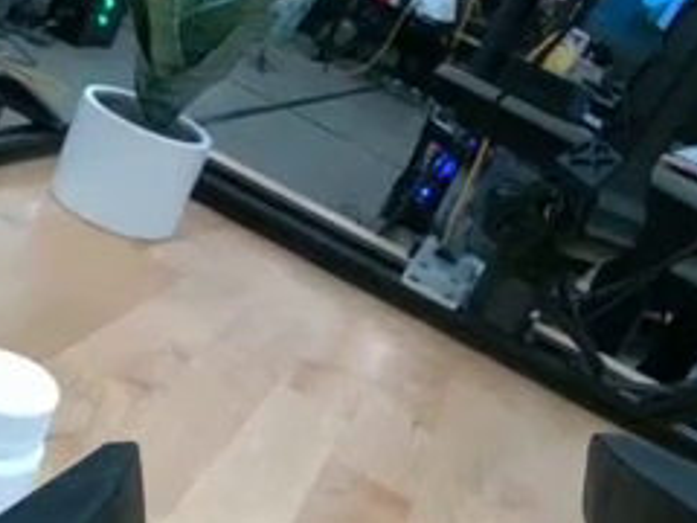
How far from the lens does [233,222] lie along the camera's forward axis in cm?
78.1

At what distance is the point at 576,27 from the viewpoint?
1.301m

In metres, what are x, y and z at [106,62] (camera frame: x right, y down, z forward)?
(-1.263, -1.028, 4.834)

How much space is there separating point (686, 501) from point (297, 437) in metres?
0.420

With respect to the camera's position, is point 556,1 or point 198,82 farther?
point 556,1

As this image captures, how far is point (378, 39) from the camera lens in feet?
17.477

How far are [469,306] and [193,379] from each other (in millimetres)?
329

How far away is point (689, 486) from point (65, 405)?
377mm

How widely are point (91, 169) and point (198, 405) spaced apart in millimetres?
221

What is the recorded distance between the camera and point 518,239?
0.751 metres

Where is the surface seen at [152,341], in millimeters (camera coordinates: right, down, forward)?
(-111, 45, 520)

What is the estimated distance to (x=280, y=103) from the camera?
5127 mm

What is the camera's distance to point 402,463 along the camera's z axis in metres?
0.522

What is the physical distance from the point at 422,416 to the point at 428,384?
0.059 m

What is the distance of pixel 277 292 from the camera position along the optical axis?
2.227ft

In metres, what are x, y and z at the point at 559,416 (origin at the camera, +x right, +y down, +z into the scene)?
(0.155, 0.116, 0.710)

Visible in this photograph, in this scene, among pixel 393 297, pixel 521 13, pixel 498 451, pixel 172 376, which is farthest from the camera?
pixel 521 13

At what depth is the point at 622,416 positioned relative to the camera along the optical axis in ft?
2.466

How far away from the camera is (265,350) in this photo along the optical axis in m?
0.581

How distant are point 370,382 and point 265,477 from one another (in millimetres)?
170

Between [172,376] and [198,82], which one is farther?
[198,82]

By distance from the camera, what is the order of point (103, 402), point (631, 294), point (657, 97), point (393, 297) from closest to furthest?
point (103, 402) < point (657, 97) < point (393, 297) < point (631, 294)

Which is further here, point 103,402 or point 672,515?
point 103,402
